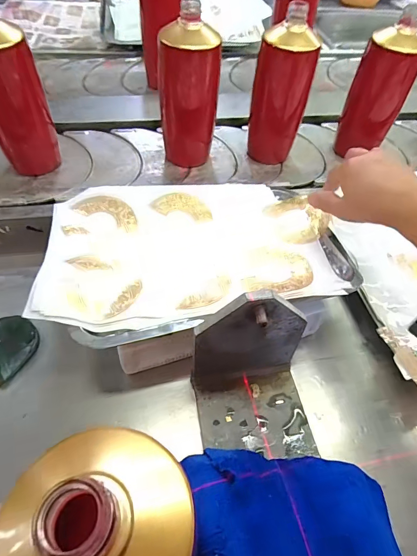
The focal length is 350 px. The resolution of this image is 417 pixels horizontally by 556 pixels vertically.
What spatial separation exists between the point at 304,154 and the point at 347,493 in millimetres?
508

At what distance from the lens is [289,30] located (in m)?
0.452

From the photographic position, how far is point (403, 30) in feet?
1.568

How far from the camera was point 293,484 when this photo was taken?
10.54 inches

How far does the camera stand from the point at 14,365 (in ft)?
1.163

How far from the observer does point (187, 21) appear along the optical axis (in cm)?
43.4

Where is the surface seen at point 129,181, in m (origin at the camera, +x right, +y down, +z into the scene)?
(-0.119, -0.146, 0.539)

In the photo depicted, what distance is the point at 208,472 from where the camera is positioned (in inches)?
10.85

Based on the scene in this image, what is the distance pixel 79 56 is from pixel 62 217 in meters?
0.553

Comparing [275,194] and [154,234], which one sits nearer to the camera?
[154,234]

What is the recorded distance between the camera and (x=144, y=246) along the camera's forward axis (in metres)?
0.407

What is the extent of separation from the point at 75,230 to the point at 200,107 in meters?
0.255

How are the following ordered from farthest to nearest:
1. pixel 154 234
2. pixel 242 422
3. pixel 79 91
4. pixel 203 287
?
pixel 79 91 → pixel 154 234 → pixel 203 287 → pixel 242 422

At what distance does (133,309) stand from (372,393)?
285 mm

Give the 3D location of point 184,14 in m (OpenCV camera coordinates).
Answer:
(-0.029, -0.318, 0.432)

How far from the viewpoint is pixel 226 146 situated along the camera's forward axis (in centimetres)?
60.8

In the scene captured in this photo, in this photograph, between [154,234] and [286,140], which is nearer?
[154,234]

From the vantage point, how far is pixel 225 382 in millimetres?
349

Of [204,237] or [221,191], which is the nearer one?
[204,237]

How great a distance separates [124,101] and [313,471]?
63.8 centimetres

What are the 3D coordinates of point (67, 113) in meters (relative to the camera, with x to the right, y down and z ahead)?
(-0.246, -0.287, 0.623)

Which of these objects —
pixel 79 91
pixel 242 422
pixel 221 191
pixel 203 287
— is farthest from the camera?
pixel 79 91

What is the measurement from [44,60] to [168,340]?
28.05 inches
